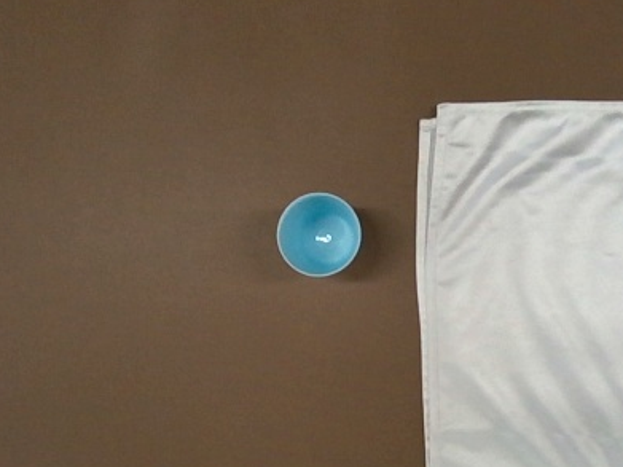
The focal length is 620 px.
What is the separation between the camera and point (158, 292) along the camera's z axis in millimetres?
670

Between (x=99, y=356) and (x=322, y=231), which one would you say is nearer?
(x=322, y=231)

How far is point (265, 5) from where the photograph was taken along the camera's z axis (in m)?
0.675

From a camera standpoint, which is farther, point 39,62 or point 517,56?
point 39,62

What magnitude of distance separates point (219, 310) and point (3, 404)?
0.257 meters

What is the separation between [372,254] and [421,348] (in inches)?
4.35

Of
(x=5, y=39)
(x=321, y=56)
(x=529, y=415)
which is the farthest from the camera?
(x=5, y=39)

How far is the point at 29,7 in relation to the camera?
0.708 meters

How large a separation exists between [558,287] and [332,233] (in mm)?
239

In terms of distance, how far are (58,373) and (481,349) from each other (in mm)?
452

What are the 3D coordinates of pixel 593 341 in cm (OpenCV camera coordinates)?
(29.0, 11.1, 60.4)

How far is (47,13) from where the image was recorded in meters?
0.705

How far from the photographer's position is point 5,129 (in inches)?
27.65

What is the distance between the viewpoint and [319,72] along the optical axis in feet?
2.174

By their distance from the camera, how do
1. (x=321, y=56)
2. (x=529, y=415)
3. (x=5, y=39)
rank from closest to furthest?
(x=529, y=415), (x=321, y=56), (x=5, y=39)

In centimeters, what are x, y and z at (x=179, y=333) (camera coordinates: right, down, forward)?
(-13.9, 10.7, 66.4)

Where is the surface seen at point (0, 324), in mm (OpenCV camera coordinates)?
(-332, 99, 688)

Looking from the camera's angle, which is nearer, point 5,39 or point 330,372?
point 330,372

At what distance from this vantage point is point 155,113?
2.240 ft

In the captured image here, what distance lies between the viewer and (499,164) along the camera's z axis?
628 millimetres

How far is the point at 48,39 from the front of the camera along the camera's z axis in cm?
70.3

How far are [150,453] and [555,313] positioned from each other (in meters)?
0.452

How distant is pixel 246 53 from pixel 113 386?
0.379m
